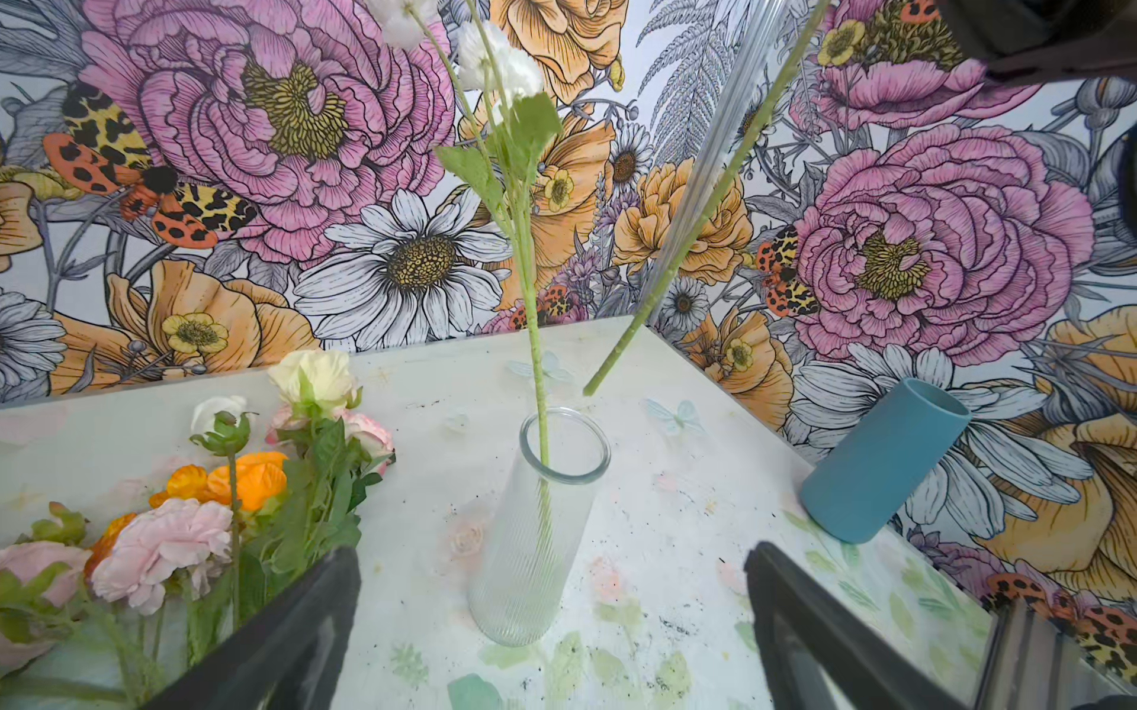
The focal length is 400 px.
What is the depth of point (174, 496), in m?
0.342
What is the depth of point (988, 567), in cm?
57.7
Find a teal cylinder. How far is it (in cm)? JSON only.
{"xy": [862, 481], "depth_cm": 52.0}
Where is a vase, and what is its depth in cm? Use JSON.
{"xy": [546, 499], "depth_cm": 27.1}
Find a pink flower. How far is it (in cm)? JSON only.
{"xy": [179, 536], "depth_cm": 29.7}
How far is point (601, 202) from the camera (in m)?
0.749
